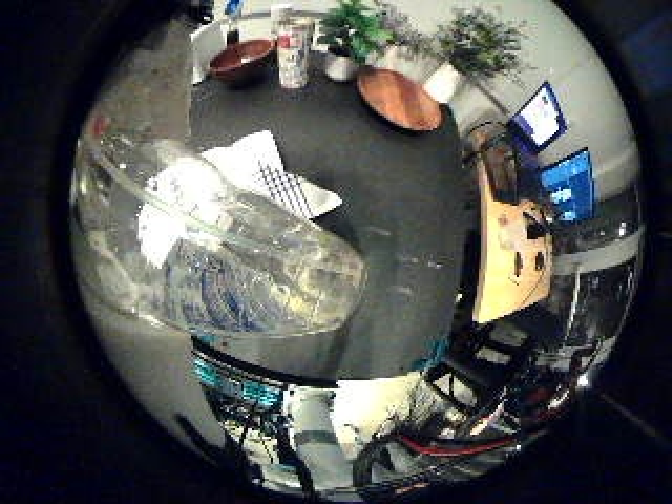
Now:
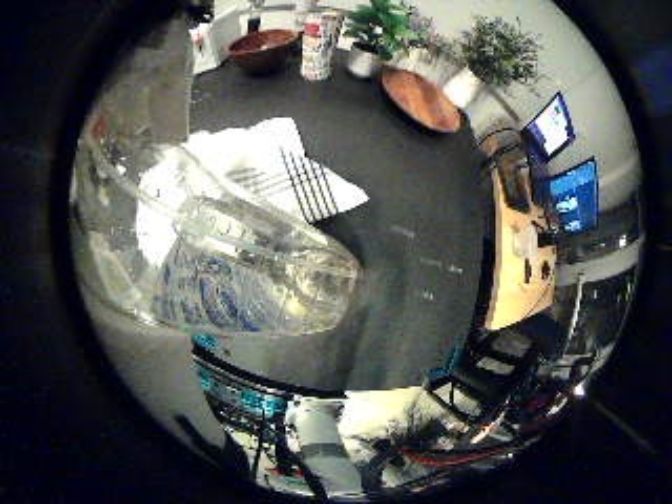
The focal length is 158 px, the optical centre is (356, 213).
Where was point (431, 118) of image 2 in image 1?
[408, 118]
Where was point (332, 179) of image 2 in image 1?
[307, 187]
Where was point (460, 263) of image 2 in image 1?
[439, 259]
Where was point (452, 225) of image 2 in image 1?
[431, 222]
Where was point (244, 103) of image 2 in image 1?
[226, 119]
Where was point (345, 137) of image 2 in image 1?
[322, 144]
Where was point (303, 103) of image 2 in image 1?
[282, 113]
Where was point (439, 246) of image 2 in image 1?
[417, 243]
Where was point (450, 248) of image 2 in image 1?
[429, 245]
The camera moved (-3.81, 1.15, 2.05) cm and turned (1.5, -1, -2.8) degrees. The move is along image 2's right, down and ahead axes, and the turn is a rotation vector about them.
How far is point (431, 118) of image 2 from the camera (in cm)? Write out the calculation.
In image 1: (408, 118)
Lens distortion: too large to triangulate
Depth by eye ≈ 33.9 cm
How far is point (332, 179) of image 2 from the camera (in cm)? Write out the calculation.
In image 1: (307, 187)
Lens distortion: small
Without the rotation = (307, 187) rotated by (-1.5, 1, 2.8) degrees = (311, 189)
Parallax in x = 311 - 332 = -21 px
Pixels from centre = 311 - 356 = -45 px
Depth = (focal length × move right - pixels from centre × move ahead) / parallax = (158 × (-3.81) - (-45) × 2.05) / (-21) = (-601.98 - (-92.25)) / (-21) = -509.73 / (-21) = 24.3 cm
